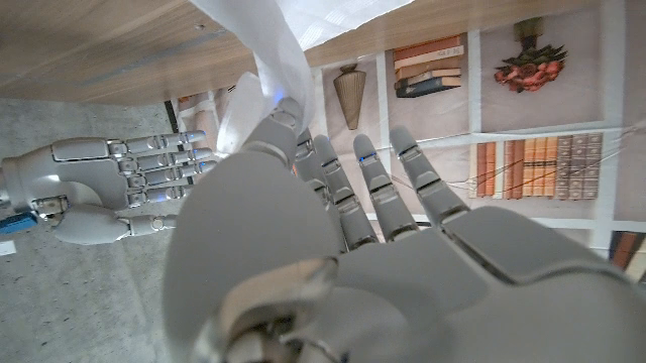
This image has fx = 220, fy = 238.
How far into the scene is the point at column 222, row 98, counting from the camera?
Options: 69.2 centimeters | 36.3 centimeters | 19.0 centimeters
69.2 centimeters
whats closer to the camera the point at column 454, row 50 or the point at column 114, row 347
Options: the point at column 454, row 50 | the point at column 114, row 347
the point at column 454, row 50
How much distance separates the camera from the point at column 388, row 154?
Options: 85.1 centimeters | 31.1 centimeters | 51.4 centimeters
51.4 centimeters
What's the camera depth reading for the point at column 454, row 91?
Options: 124.7 centimeters | 74.0 centimeters | 44.0 centimeters
44.0 centimeters
